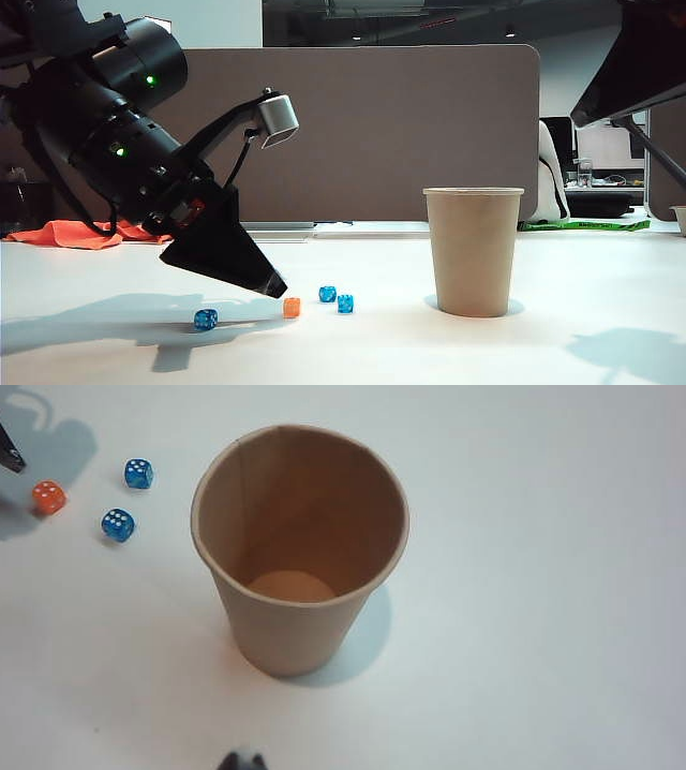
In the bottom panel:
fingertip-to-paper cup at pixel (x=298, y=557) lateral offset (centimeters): 0.6 to the right
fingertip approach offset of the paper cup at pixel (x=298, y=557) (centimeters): 16.6
